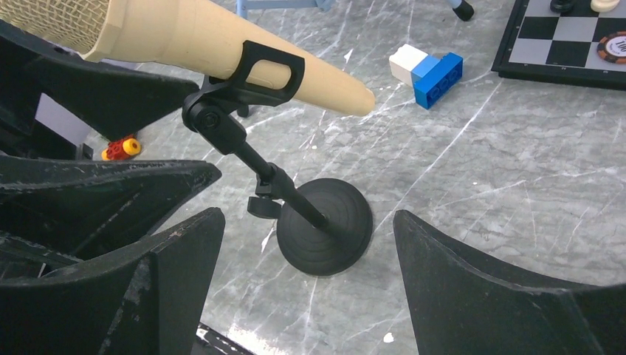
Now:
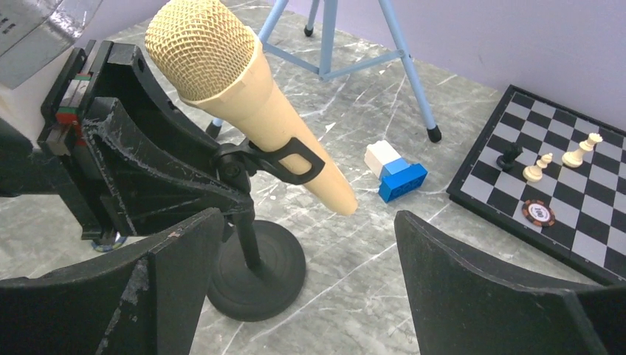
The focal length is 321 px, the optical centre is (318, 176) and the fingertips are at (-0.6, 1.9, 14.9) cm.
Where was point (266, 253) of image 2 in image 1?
[326, 208]
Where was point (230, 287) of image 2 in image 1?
[304, 249]
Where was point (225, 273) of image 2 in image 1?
[296, 238]
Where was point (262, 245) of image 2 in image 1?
[319, 203]
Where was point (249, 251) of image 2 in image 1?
[308, 215]
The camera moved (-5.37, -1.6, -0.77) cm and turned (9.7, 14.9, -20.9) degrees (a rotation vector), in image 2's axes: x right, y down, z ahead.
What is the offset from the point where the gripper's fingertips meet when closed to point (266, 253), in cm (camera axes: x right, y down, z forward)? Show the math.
Same point in image 1: (326, 208)
Lens distortion: small
Without the rotation = (326, 208) rotated by (-9.7, -14.9, 20.9) degrees = (218, 250)
Parallax in x = 218 - 266 = -48 px
Pixels from centre = 218 - 318 = -100 px
Depth = (focal length * move right - pixels from centre * move ahead) / parallax = (321 * (-5.37) - (-100) * (-0.77)) / (-48) = (-1723.77 - 77) / (-48) = -1800.77 / (-48) = 37.5 cm
Right of the camera = (x - centre x) * depth / focal length = (266 - 318) * 37.5 / 321 = -6.1 cm
Down from the camera = (y - centre y) * depth / focal length = (253 - 176) * 37.5 / 321 = 9.0 cm
Offset = (right, down, depth) - fingertips = (-6.1, 9.0, 37.5) - (-0.6, 1.9, 14.9) = (-5.5, 7.1, 22.6) cm
If I closed now, would that point be between the fingertips? no
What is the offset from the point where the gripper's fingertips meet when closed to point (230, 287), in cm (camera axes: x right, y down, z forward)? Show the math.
Same point in image 1: (304, 249)
Lens distortion: small
Without the rotation = (304, 249) rotated by (-9.7, -14.9, 20.9) degrees = (177, 287)
Parallax in x = 177 - 230 = -53 px
Pixels from centre = 177 - 318 = -141 px
Depth = (focal length * move right - pixels from centre * move ahead) / parallax = (321 * (-5.37) - (-141) * (-0.77)) / (-53) = (-1723.77 - 108.57) / (-53) = -1832.34 / (-53) = 34.6 cm
Right of the camera = (x - centre x) * depth / focal length = (230 - 318) * 34.6 / 321 = -9.5 cm
Down from the camera = (y - centre y) * depth / focal length = (287 - 176) * 34.6 / 321 = 12.0 cm
Offset = (right, down, depth) - fingertips = (-9.5, 12.0, 34.6) - (-0.6, 1.9, 14.9) = (-8.9, 10.1, 19.7) cm
If I closed now, would that point be between the fingertips? no
